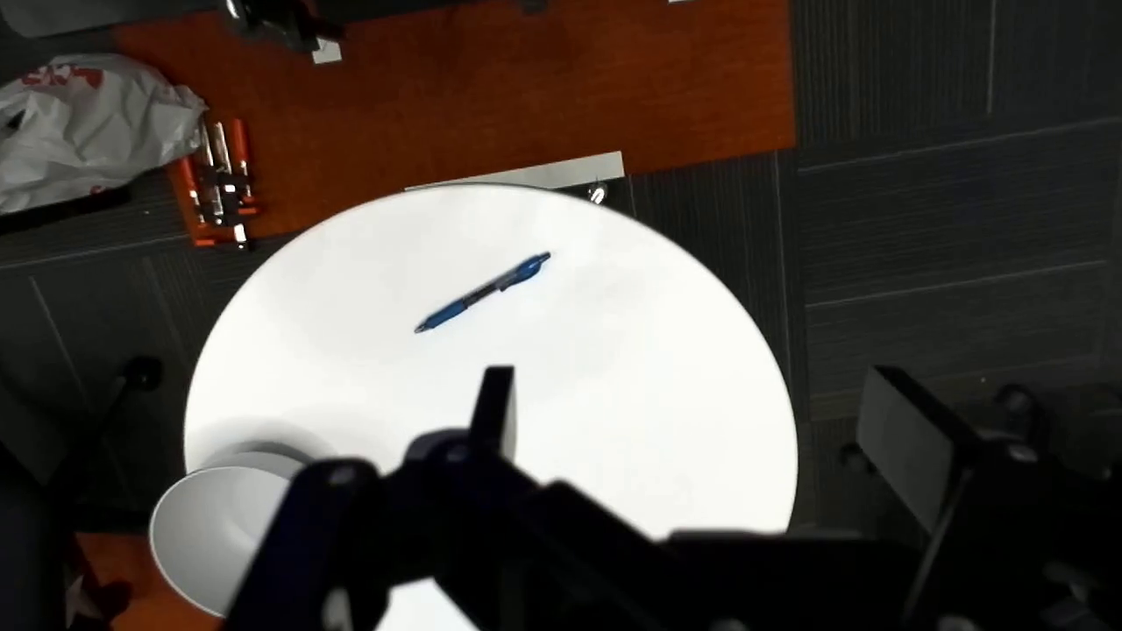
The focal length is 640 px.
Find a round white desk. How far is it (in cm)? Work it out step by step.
Location: (632, 359)
Edges: (224, 310), (786, 390)
Apparent span = sqrt((786 - 224)^2 + (390 - 310)^2) = 568 px
Real span ≈ 52.5 cm
Depth = focal length * real span / apparent span = 640 * 52.5 / 568 = 59.2 cm
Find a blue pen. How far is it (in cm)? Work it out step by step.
Location: (483, 293)
Edges: (415, 331), (550, 257)
Apparent span = sqrt((550 - 415)^2 + (331 - 257)^2) = 154 px
Real span ≈ 14.2 cm
Depth = focal length * real span / apparent span = 640 * 14.2 / 154 = 59.0 cm
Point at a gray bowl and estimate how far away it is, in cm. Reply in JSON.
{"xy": [208, 528], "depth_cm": 63.7}
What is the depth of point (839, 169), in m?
1.34
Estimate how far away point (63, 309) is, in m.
1.35
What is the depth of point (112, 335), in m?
1.37
